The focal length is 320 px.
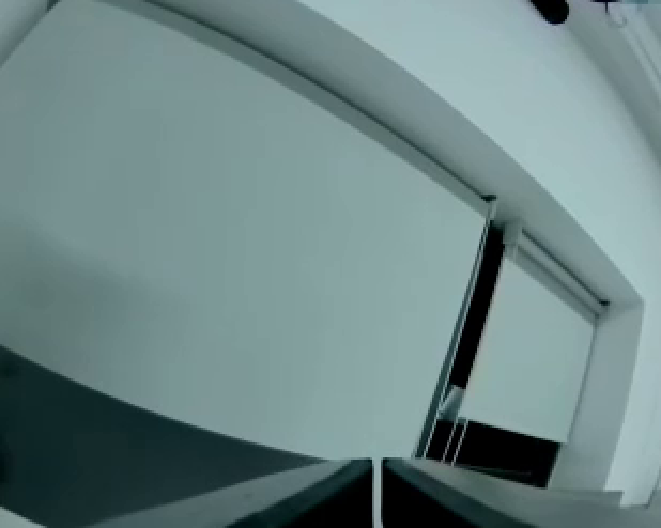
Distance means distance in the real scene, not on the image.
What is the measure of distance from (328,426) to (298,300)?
0.280 metres

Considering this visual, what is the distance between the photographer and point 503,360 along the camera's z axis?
890 millimetres

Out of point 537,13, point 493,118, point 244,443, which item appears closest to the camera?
point 244,443

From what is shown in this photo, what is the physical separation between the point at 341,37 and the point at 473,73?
35.1 centimetres

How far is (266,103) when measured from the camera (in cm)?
68.7

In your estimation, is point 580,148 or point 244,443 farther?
point 580,148

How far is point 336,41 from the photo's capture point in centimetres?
63.0

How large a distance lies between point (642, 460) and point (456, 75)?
183.0 centimetres

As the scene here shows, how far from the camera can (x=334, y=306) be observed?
26.73 inches

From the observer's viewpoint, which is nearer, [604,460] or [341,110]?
[341,110]

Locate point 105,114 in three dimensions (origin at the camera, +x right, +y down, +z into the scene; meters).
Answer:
(-0.455, -0.307, 0.571)

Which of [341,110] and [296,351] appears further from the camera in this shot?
[341,110]

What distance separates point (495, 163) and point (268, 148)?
56.3 centimetres

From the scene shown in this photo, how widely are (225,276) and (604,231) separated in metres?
1.155

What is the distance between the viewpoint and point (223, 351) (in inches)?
23.38

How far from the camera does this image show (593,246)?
853mm

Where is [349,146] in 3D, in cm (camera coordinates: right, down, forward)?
(4.2, -27.8, 74.2)

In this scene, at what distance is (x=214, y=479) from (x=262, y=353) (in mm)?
262

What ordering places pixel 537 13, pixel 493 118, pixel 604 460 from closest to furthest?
pixel 493 118
pixel 604 460
pixel 537 13

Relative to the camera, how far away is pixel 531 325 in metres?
0.951

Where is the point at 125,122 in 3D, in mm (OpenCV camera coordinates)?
(-414, -287, 583)

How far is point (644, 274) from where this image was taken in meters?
0.986

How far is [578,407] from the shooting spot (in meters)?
1.011
